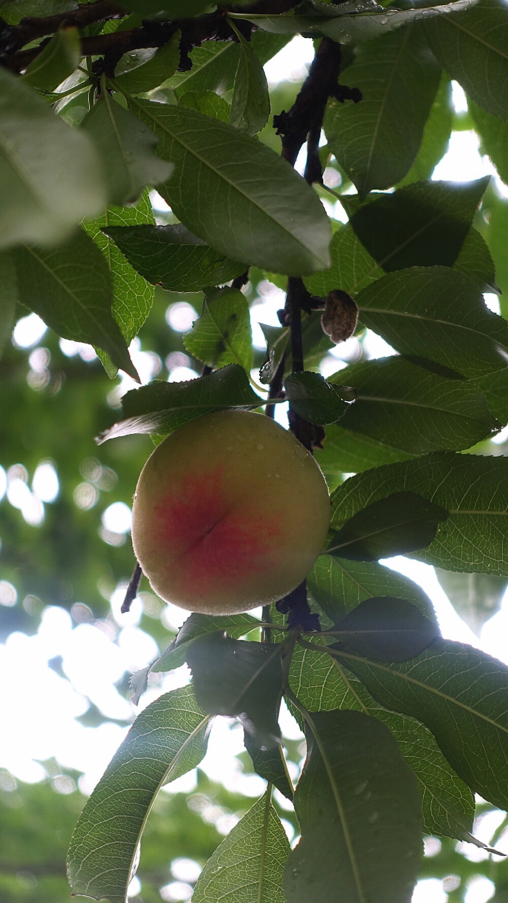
> How wide should I open the fingers to get around the unripe peach at pixel (228, 514)?
a: 6 cm
b: 3 cm
a
